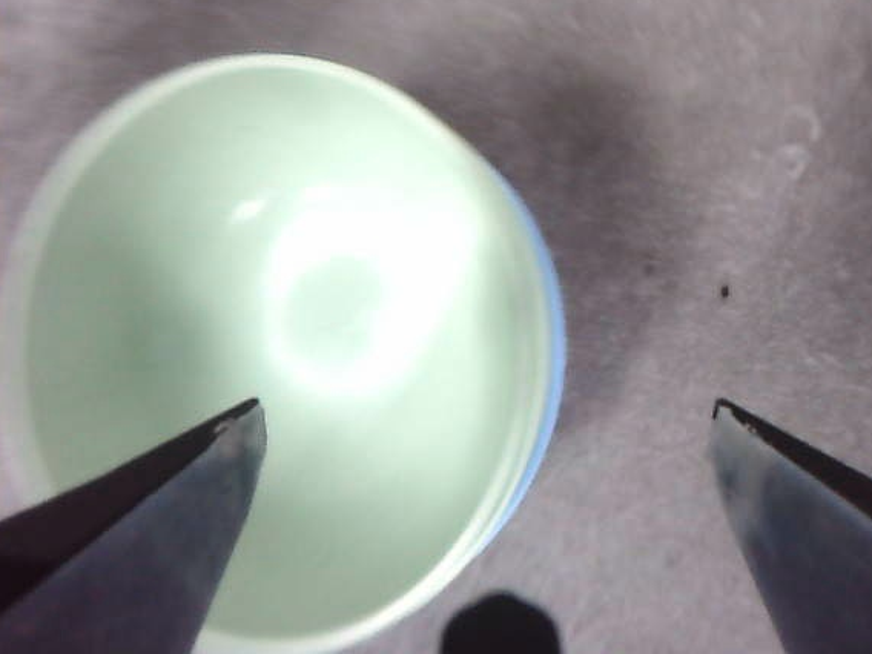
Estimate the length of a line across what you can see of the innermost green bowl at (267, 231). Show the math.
True size ≈ 15.0 cm
Opposite edges: (63, 159), (490, 531)
Size in the image = √((490 − 63)² + (531 − 159)²) = 566 px
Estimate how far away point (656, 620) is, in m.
0.213
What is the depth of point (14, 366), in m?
0.184
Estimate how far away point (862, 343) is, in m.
0.204
